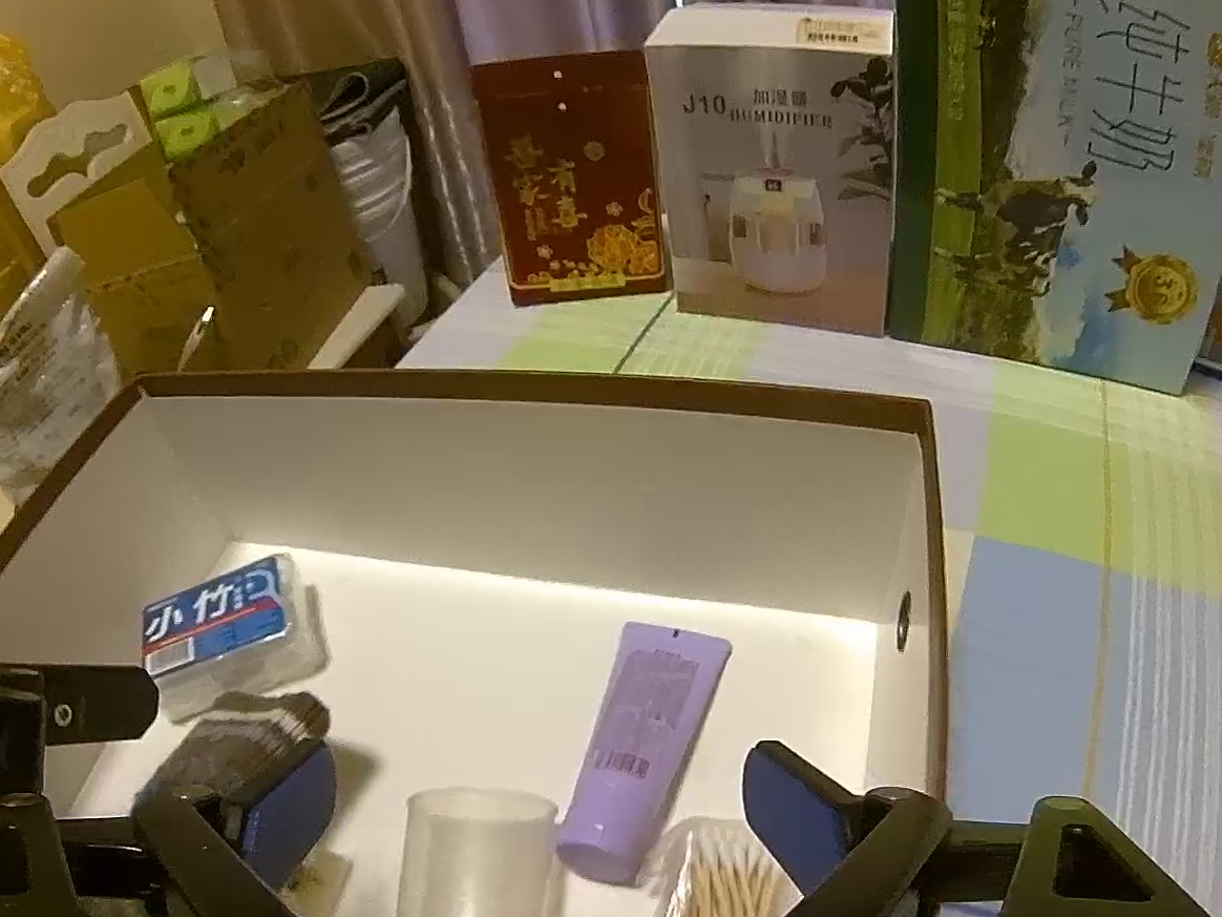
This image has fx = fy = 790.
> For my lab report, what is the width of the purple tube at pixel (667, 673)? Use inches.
1.3
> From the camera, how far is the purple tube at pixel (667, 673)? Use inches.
11.7
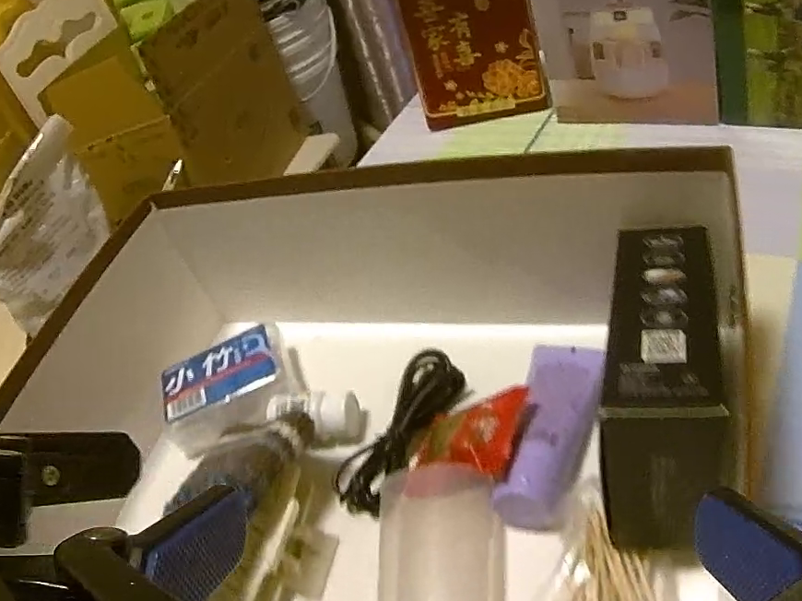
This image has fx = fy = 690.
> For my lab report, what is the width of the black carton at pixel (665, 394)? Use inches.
1.7
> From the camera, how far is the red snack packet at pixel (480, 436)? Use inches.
12.2
